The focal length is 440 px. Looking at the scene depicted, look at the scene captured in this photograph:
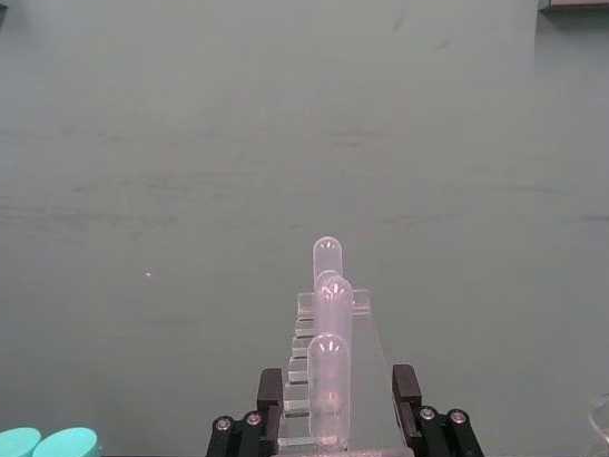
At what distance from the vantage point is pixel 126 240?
74.8 centimetres

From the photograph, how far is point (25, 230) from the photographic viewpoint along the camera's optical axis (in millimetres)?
754

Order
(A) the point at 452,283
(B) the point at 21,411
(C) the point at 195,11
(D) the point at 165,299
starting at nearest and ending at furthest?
(C) the point at 195,11, (A) the point at 452,283, (D) the point at 165,299, (B) the point at 21,411

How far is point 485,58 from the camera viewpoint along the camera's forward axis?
64.6 centimetres

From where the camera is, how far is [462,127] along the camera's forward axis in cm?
66.5

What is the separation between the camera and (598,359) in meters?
0.730

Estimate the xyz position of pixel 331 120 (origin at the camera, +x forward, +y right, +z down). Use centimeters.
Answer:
(67.5, 4.2, -16.5)

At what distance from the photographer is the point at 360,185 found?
0.694 meters

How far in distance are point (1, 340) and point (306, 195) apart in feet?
2.023

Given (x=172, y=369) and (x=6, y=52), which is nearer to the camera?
(x=6, y=52)

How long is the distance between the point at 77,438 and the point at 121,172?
0.529 metres

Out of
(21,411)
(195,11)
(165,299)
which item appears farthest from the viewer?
(21,411)

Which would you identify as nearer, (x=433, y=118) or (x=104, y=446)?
(x=433, y=118)

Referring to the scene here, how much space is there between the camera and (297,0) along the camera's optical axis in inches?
25.38

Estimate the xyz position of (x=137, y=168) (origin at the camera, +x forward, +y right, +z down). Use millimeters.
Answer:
(718, -270, -96)

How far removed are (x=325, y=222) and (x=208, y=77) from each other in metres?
0.288

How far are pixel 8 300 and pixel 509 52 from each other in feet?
3.041

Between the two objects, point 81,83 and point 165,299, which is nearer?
point 81,83

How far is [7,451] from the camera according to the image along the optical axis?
258mm

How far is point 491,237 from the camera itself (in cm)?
69.4

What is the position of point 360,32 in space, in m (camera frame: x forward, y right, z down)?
(0.649, 0.083, -0.290)

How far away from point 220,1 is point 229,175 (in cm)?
25.7

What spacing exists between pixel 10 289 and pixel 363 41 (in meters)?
0.728
